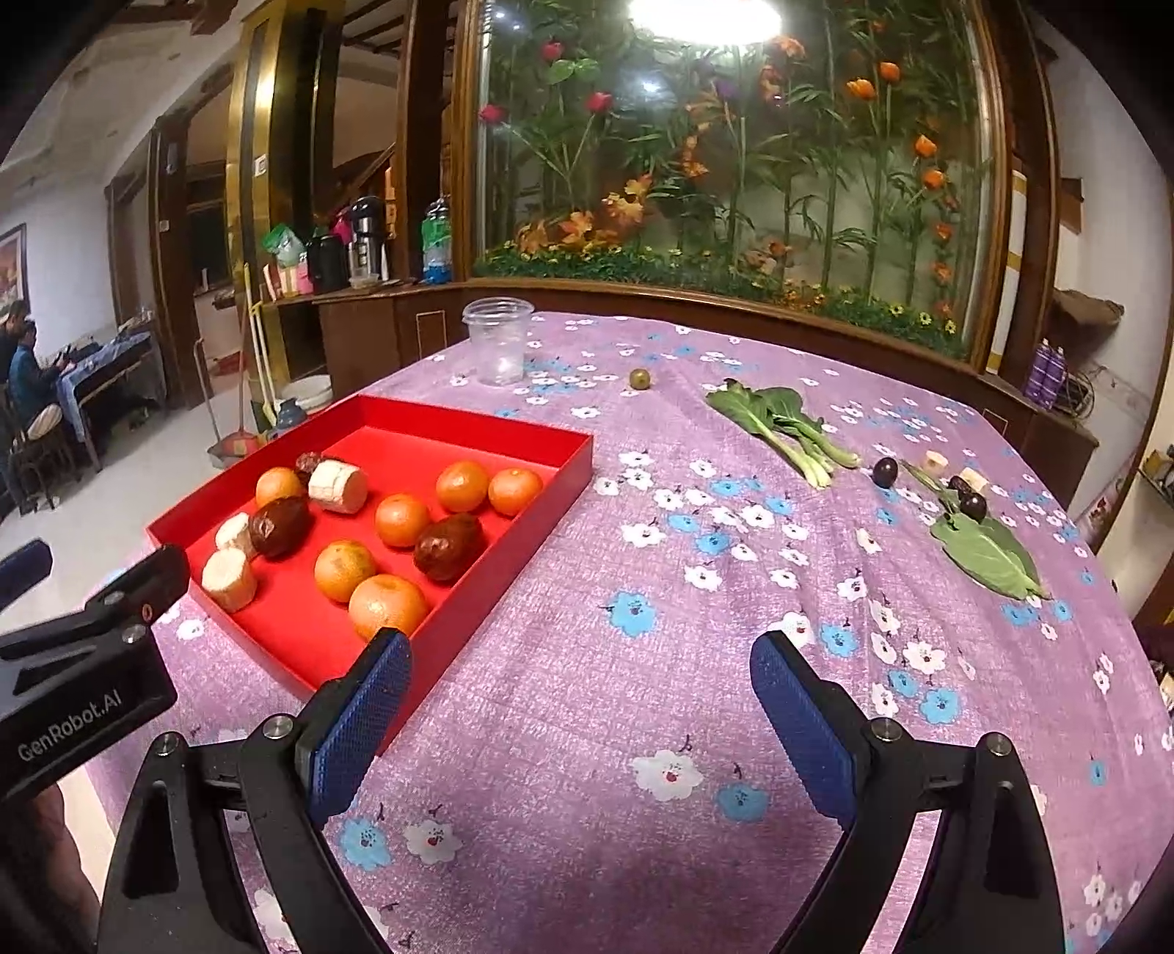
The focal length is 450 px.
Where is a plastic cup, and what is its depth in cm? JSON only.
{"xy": [498, 338], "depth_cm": 44.4}
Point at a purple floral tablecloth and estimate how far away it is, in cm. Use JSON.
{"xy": [660, 661], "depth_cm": 19.4}
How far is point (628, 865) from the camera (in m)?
0.117
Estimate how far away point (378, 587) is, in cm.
18.1
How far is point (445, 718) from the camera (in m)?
0.164
